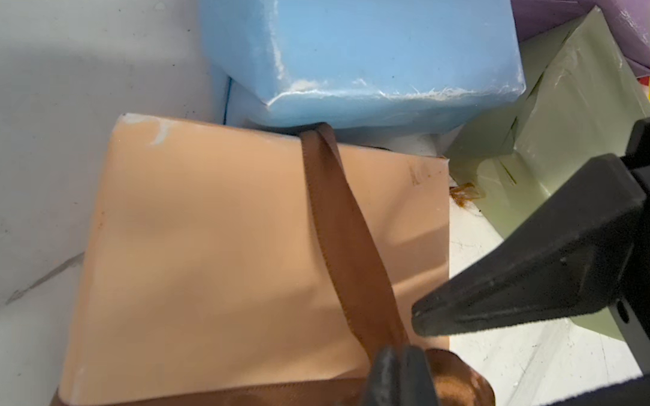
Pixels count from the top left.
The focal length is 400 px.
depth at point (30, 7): 178 mm.
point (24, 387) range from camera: 179 mm.
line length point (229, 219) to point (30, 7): 122 mm.
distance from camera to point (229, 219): 140 mm.
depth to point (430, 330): 137 mm.
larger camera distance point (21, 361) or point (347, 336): Point (21, 361).
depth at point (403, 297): 163 mm.
